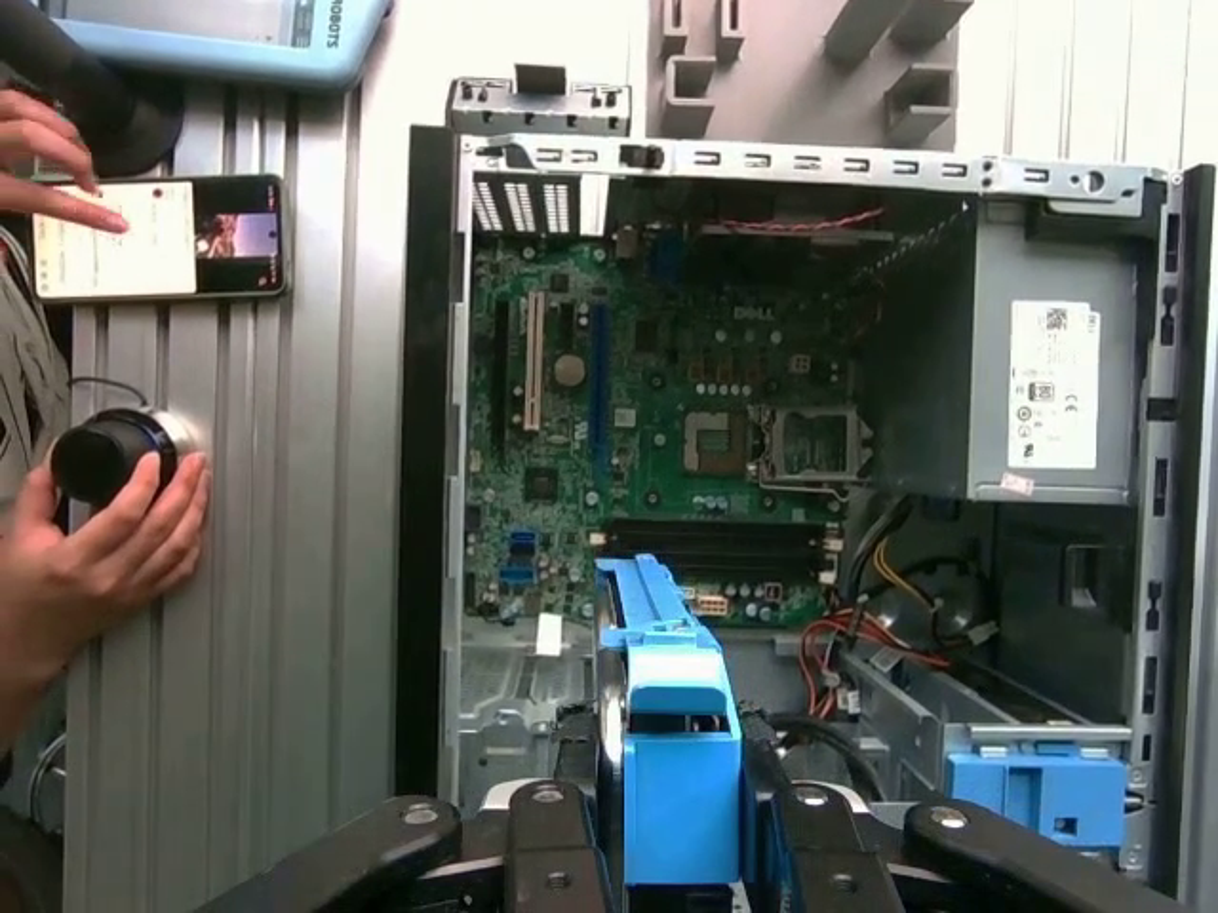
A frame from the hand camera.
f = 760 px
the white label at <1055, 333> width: 4.2 centimetres.
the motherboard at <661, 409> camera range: 48.3 centimetres.
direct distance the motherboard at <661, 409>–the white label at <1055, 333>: 22.2 centimetres.
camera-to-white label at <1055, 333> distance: 34.8 centimetres.
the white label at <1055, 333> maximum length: 7.7 centimetres.
